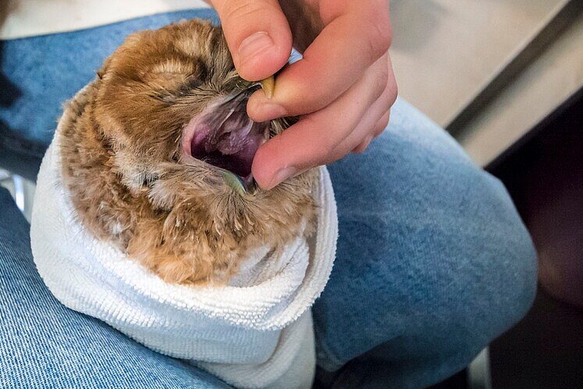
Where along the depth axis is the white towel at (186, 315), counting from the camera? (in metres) 0.28 metres.
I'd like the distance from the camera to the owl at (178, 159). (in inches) 11 inches.
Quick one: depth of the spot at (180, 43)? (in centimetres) 29 centimetres.
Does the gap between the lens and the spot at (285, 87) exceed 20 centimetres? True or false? True.
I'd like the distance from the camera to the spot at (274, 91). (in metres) 0.25 metres.
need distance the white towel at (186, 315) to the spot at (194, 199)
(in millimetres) 54 millimetres.
